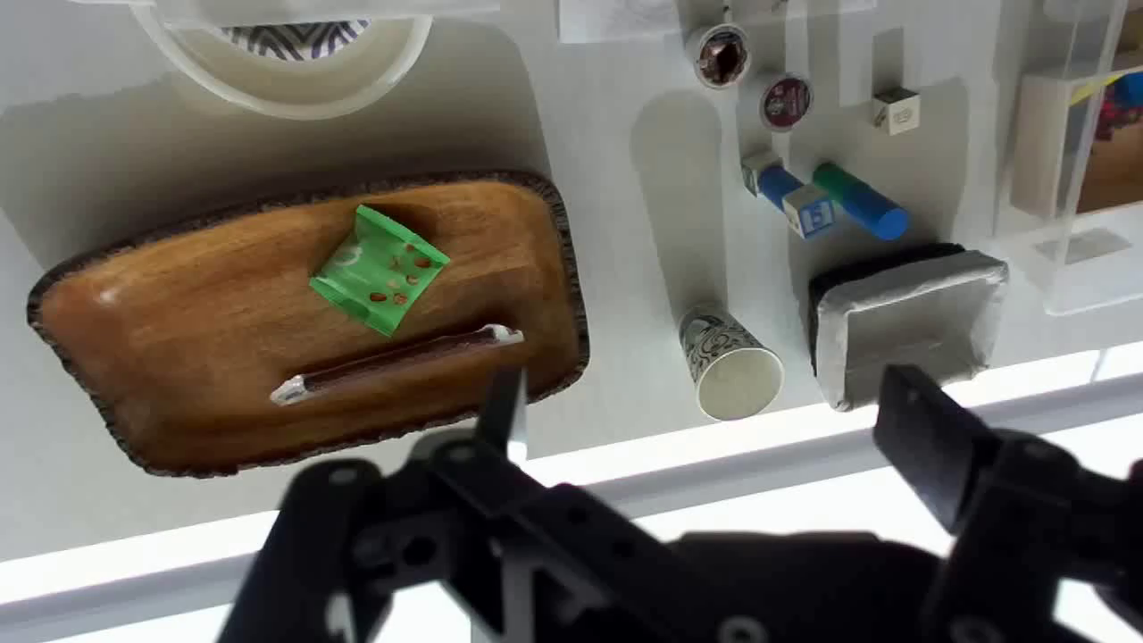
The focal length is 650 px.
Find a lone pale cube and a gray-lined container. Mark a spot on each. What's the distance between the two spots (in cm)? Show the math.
Lone pale cube: pixel (896, 111), depth ≈ 59.4 cm
Gray-lined container: pixel (911, 286), depth ≈ 63.4 cm
Offset in the image plane ≈ 16.0 cm
Depth offset = 63.4 - 59.4 = 4.0 cm
Straight-line distance = √(offset in the image plane² + depth offset²) = √(16.0² + 4.0²) = 16.5 cm
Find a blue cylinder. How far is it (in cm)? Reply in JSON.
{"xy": [777, 184], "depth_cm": 57.9}
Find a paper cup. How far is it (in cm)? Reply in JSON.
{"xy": [732, 362], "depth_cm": 62.2}
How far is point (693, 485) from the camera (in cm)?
82.9
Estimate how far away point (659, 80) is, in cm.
57.7
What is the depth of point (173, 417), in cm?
65.1
